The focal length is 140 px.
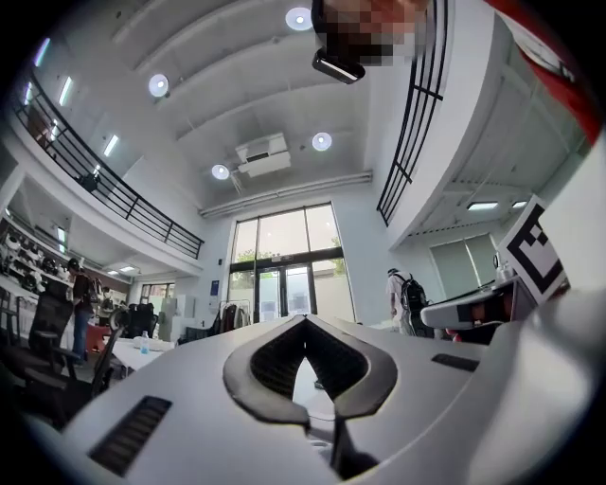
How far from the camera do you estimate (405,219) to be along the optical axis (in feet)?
8.780

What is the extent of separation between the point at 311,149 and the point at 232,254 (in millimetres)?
4840

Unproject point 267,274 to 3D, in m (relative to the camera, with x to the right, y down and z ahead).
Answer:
(-1.105, 0.967, 4.438)

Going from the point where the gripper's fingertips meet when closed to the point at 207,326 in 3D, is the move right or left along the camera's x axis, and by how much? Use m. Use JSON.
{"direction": "left", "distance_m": 3.009}

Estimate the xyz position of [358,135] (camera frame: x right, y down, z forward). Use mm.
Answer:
(1935, -3724, 4024)

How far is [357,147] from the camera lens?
4382mm

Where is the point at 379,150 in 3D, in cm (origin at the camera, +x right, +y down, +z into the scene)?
(229.3, -279.9, 348.7)

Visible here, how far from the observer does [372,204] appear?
448.0 cm

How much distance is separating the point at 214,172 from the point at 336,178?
4.076 metres

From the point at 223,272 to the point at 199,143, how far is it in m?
4.727

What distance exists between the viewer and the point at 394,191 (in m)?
3.198

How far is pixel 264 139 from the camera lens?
11.835ft

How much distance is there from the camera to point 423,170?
1.794 meters

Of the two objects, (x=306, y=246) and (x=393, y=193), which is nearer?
(x=393, y=193)

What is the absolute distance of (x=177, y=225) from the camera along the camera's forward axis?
389.6 cm

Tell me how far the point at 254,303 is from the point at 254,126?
5.758 meters

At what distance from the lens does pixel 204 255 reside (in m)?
4.830

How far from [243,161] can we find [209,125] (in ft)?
6.103

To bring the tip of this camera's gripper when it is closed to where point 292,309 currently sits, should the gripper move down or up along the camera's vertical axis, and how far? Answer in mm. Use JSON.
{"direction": "down", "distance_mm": 1816}

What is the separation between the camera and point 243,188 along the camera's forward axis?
18.199 ft

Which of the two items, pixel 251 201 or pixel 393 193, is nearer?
pixel 393 193

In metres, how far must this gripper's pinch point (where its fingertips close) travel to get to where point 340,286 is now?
4.091

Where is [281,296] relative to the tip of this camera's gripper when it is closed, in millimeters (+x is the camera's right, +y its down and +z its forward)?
(-611, 1518, 3949)

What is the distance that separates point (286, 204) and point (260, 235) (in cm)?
148.4
